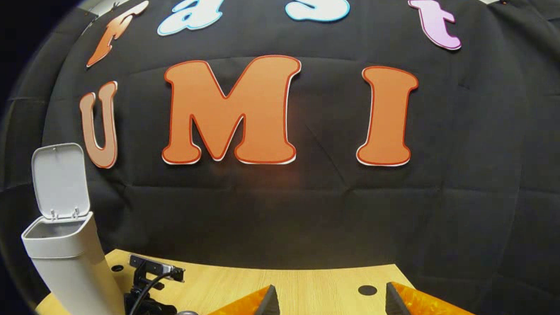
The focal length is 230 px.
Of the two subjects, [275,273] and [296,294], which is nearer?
[296,294]

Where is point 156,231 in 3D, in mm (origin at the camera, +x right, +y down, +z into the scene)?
(-412, 248, 619)

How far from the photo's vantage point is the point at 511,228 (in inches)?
17.69

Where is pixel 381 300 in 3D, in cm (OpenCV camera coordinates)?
(24.9, 41.9, 43.1)

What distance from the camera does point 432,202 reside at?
1.896 feet

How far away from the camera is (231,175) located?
58.7cm

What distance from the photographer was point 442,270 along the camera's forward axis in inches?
22.00

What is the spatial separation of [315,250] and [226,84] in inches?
23.06

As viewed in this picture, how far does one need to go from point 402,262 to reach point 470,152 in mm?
490

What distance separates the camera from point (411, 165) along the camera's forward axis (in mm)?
570

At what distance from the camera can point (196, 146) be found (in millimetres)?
577

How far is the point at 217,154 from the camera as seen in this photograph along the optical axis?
57.7 centimetres

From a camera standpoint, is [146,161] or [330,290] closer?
[330,290]

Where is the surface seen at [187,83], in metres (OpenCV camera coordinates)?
(-0.260, -0.235, 0.556)

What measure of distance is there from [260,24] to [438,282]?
1.16 meters

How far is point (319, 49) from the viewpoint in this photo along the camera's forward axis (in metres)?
0.55

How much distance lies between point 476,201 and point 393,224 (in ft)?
1.04

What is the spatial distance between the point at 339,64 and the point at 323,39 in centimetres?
9.9

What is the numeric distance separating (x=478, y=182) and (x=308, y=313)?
69.6 cm

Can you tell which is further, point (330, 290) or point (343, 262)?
point (343, 262)

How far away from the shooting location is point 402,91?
54.5 cm
